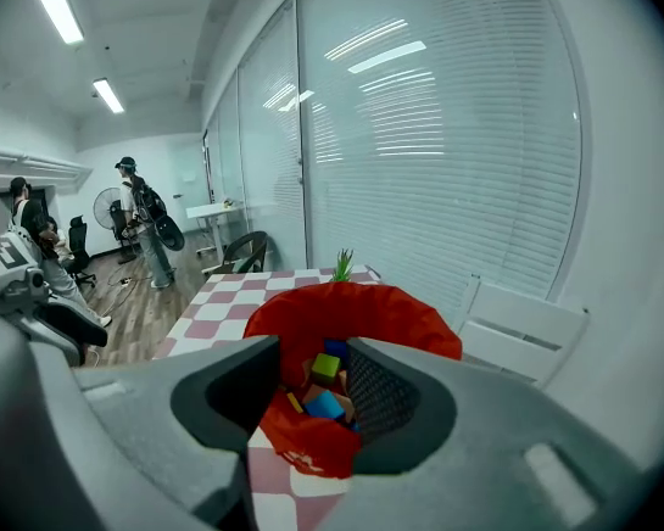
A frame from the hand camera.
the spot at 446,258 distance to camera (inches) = 21
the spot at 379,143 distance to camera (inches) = 23
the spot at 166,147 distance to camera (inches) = 100
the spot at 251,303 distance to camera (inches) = 19
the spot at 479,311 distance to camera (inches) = 17
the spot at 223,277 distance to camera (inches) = 24
